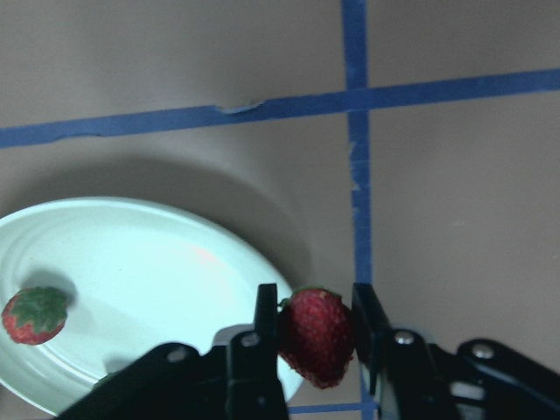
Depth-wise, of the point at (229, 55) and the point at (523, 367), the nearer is the point at (523, 367).
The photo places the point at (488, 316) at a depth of 252 millimetres.
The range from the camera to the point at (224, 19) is 164 millimetres.
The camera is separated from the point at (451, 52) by 170 millimetres.
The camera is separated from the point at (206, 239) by 207 millimetres.
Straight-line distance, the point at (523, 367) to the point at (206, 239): 148 millimetres.
